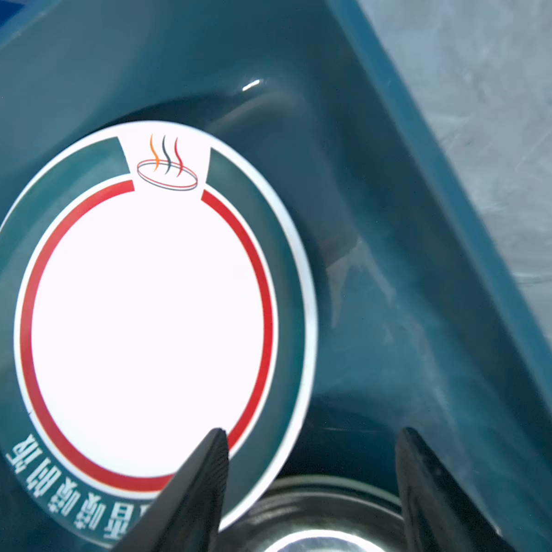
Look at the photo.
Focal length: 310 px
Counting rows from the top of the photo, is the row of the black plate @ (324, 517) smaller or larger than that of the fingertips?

Larger.

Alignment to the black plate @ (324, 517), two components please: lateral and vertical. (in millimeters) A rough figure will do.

6 mm to the right, 55 mm down.

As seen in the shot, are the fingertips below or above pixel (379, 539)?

Above.

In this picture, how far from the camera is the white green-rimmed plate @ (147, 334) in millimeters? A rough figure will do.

159 mm.

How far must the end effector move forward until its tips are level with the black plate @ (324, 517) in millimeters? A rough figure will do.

8 mm.

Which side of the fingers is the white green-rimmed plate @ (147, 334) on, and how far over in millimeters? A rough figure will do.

82 mm to the left.

